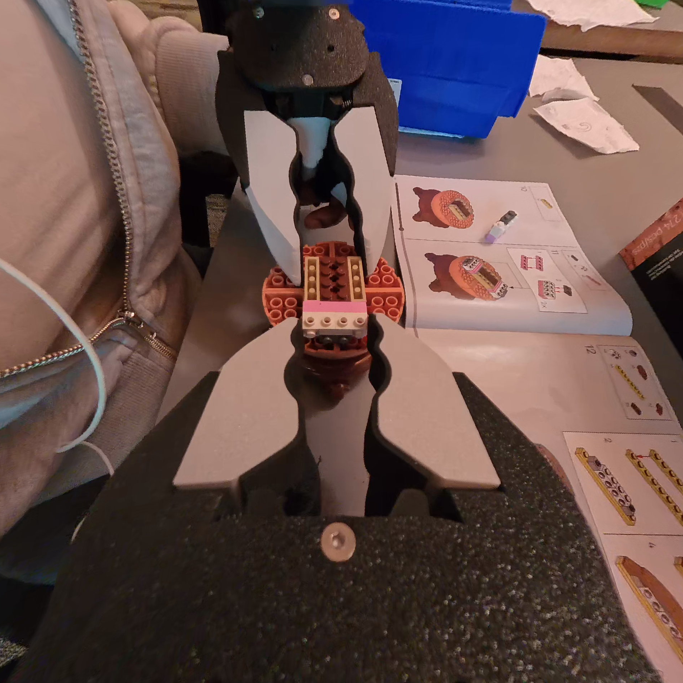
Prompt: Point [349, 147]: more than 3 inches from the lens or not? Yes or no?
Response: yes

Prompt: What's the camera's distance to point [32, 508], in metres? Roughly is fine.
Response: 0.23 metres

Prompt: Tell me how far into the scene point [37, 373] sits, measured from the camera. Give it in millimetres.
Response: 133 millimetres

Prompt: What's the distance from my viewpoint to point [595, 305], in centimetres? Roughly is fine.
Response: 23 centimetres

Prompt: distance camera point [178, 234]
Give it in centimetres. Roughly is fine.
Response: 22 centimetres

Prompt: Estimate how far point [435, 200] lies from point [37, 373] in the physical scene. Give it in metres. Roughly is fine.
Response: 0.33 metres

